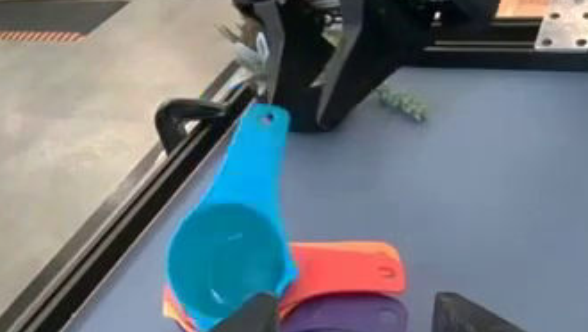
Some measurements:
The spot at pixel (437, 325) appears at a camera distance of 4 in.
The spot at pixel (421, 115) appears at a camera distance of 21 in.
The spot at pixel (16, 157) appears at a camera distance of 101 in.
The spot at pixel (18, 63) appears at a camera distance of 135 in.
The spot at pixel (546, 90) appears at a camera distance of 21 in.
